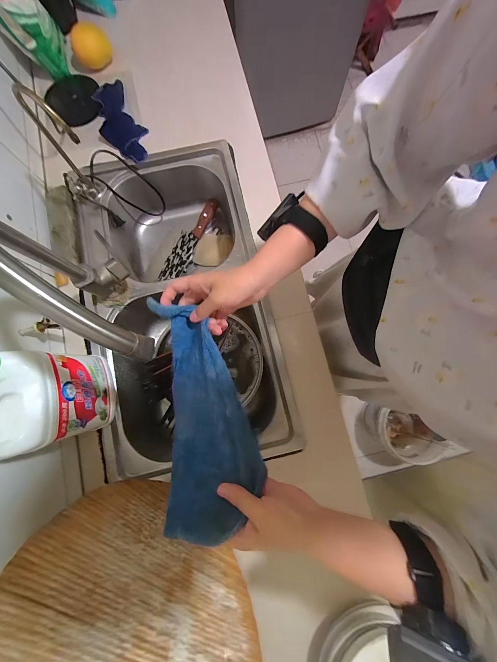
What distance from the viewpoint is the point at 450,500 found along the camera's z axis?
2.897ft

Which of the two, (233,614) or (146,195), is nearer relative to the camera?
(233,614)

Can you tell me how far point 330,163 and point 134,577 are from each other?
1.904 feet

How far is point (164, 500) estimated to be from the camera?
442 mm

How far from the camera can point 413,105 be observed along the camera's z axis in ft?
0.775

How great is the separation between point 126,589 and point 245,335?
0.494 m

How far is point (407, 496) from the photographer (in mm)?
919

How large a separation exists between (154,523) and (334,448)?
1.400ft

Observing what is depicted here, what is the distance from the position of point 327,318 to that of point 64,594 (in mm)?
629

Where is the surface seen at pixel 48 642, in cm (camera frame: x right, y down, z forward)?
(-19.6, 30.5, 25.4)

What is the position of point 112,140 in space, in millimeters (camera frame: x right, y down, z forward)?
(-328, -459, 624)

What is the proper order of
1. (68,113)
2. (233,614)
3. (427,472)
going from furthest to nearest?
(427,472)
(68,113)
(233,614)

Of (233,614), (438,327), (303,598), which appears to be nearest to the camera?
(438,327)

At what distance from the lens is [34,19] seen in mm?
558

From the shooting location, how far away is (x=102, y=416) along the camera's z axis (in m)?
0.474

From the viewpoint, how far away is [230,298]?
12.89 inches

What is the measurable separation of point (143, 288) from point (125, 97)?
0.502 meters

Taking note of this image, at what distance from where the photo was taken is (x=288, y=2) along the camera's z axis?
2.948 ft

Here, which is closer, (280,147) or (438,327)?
(438,327)

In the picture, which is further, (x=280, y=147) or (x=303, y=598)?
(x=280, y=147)

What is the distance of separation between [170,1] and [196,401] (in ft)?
3.520

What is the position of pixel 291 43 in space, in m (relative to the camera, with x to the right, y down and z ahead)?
(0.178, -1.192, 1.075)

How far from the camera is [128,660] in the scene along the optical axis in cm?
29.2
